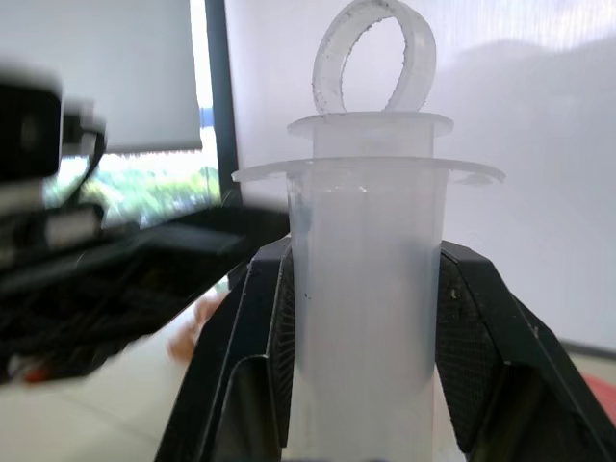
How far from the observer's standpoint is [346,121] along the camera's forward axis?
8.1 centimetres

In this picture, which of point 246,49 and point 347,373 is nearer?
point 347,373

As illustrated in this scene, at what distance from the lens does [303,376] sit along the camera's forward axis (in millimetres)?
92

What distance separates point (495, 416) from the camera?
2.42 inches

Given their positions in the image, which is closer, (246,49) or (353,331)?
(353,331)

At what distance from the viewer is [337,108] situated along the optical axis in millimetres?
85

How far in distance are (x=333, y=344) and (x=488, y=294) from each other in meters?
0.04

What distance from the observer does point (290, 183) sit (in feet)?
0.28

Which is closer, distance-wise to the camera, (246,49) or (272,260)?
(272,260)

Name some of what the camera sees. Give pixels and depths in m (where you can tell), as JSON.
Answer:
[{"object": "plunger ring", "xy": [374, 59]}, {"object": "flange", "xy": [371, 172], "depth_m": 0.076}]

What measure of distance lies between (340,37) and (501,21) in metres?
0.65

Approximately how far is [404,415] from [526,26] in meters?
0.67

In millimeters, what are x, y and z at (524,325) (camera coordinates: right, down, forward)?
(36, 15, 61)

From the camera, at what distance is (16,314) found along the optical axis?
102mm

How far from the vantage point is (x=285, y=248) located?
9.1 cm

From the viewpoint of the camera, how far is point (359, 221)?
0.08 m

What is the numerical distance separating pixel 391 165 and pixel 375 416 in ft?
0.19

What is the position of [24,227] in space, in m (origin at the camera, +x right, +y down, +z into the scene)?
(-0.088, -0.001, 0.119)
